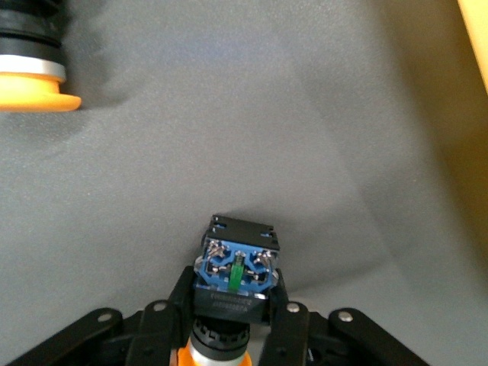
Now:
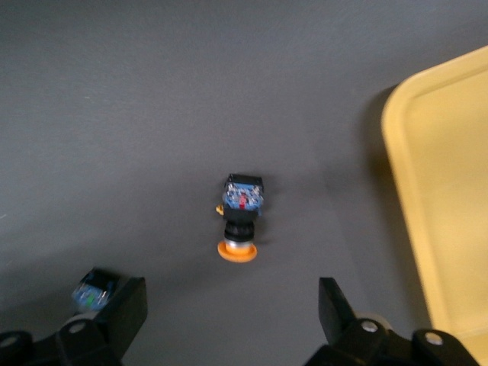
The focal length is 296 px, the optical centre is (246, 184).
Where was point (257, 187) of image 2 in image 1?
out of view
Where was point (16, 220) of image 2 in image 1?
out of view
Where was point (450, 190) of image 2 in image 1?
out of view
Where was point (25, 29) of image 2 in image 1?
out of view
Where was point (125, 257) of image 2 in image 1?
out of view
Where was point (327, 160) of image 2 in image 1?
out of view
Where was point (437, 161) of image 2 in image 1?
out of view
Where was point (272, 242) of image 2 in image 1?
[134, 96]
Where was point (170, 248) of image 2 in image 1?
out of view
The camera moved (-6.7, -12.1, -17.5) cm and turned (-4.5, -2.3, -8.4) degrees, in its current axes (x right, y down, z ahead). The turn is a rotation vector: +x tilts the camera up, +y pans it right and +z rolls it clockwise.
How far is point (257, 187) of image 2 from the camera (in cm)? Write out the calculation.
In image 1: out of view, so can't triangulate
Estimated depth ≈ 26.6 cm
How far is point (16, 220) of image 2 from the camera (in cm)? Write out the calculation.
In image 1: out of view, so can't triangulate
Estimated depth ≈ 31.0 cm
